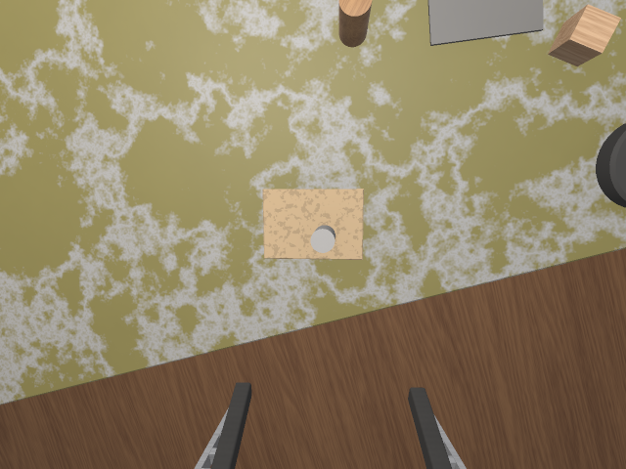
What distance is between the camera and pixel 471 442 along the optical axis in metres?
1.12

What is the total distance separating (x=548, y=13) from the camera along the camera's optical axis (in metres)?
0.31

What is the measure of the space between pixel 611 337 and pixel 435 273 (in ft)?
3.65

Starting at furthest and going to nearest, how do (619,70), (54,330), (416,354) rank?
(416,354) → (54,330) → (619,70)

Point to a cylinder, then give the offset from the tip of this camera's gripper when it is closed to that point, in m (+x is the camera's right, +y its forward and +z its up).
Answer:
[323,238], offset (0.001, 0.110, 0.058)

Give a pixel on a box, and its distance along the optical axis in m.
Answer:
[310, 213], 0.268 m

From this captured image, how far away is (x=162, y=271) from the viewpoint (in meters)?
0.38

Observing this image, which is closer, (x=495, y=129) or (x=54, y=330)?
(x=495, y=129)

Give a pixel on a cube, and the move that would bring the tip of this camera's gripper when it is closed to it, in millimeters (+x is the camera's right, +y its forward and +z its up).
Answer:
[584, 35], offset (231, 159, 235)

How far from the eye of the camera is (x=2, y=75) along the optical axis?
0.36 m

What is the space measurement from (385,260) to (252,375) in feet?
3.22

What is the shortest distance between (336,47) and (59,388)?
516 mm

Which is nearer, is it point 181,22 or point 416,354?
point 181,22

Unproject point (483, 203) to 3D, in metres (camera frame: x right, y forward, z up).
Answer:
(0.177, 0.339, 0.032)

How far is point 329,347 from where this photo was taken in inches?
44.32

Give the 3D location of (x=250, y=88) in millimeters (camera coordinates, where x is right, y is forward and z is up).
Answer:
(-65, 345, 154)

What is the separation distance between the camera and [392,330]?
1100 mm

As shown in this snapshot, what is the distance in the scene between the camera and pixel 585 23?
0.934ft

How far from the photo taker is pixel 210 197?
0.36 meters

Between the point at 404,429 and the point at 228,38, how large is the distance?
125.7 cm
